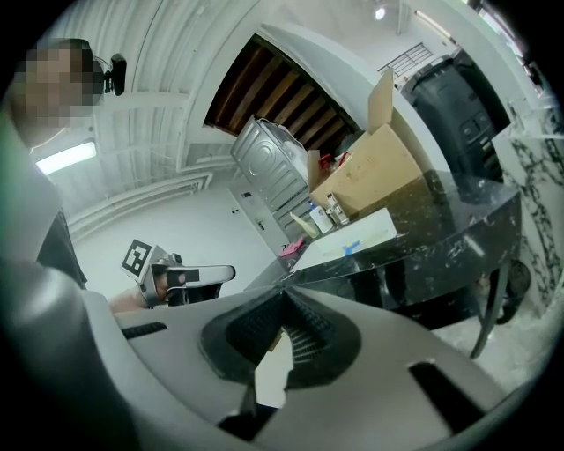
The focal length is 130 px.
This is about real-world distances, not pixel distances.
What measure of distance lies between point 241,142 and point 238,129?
78.9 cm

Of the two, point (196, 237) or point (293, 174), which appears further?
point (196, 237)

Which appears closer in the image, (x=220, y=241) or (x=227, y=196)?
(x=220, y=241)

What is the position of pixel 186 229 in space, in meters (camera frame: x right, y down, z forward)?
(-1.617, 0.123, 1.957)

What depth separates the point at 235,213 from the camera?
2.729 metres

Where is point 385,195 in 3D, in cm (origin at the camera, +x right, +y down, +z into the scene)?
(50.6, -13.3, 54.5)

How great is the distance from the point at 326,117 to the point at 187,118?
192.5cm

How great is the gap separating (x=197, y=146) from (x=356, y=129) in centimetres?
270.7

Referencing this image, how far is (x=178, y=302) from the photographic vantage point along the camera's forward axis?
174 mm

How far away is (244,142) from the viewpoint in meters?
1.132

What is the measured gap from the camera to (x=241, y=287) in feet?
6.956

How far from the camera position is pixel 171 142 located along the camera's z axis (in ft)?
4.506

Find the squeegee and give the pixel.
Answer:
[352, 247]

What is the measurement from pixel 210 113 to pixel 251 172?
49.36 inches

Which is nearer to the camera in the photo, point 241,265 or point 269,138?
point 269,138

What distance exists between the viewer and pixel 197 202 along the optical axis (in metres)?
2.278

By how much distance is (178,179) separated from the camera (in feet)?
5.590

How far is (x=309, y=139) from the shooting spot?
6.603ft
